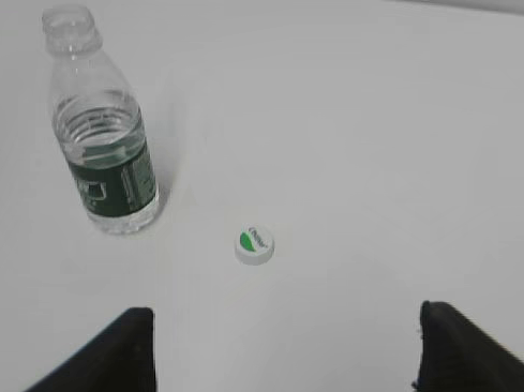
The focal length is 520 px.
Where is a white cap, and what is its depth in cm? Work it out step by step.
Position in the image: (255, 240)
Endpoints: (254, 225), (254, 265)
Size in pixels = 265 - 225 = 40 px
Real size ≈ 3.3 cm
Distance from the camera = focal length × real size / size in pixels = 520 × 3.3 / 40 = 42.9 cm
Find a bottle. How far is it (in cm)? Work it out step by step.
Position in the image: (95, 115)
Endpoints: (56, 134), (136, 102)
Size in pixels = √((136 - 56)² + (134 - 102)²) = 86 px
Real size ≈ 5.6 cm
Distance from the camera = focal length × real size / size in pixels = 520 × 5.6 / 86 = 33.9 cm
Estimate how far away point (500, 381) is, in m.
0.09
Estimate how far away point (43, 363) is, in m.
0.36
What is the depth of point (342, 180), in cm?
48.0
